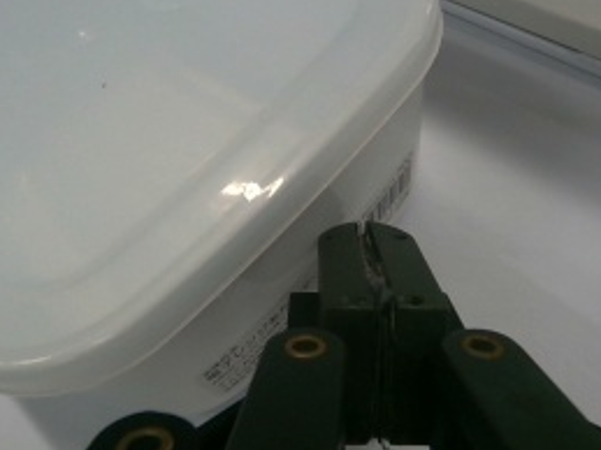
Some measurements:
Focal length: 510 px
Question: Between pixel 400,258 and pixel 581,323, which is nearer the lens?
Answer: pixel 400,258

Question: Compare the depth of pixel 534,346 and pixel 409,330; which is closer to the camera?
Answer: pixel 409,330

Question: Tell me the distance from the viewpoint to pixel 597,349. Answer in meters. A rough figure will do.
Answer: 0.12

